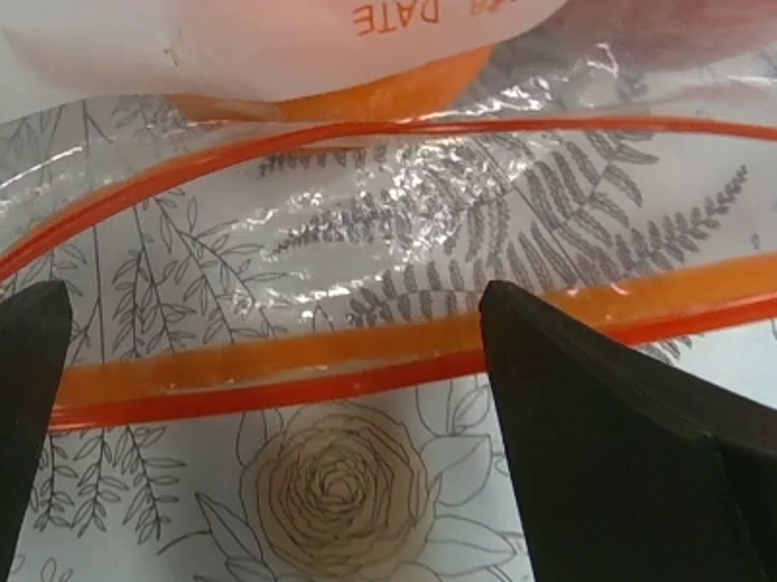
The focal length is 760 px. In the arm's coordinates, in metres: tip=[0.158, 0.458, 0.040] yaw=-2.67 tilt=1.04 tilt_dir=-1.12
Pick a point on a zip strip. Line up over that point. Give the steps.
Zip strip: pixel (300, 358)
Going straight down, the gripper lands at: (271, 305)
Error right in the image: about 0.006 m
Error up in the image: about -0.012 m
Image right, in the arm's axes = (cos(yaw), sin(yaw)) = (cos(-2.67), sin(-2.67)) = (-0.891, -0.454)
Image up, in the arm's axes = (-sin(yaw), cos(yaw)) = (0.454, -0.891)
Move = error right * image right + error up * image up = 0.006 * (-0.891, -0.454) + (-0.012) * (0.454, -0.891) = (-0.011, 0.008) m
Goal = tip + move = (0.158, 0.458) + (-0.011, 0.008) = (0.147, 0.466) m
Length of the move = sqrt((-0.011)^2 + 0.008^2) = 0.014 m
Already lined up (within 0.02 m)? 0.014 < 0.02, so yes
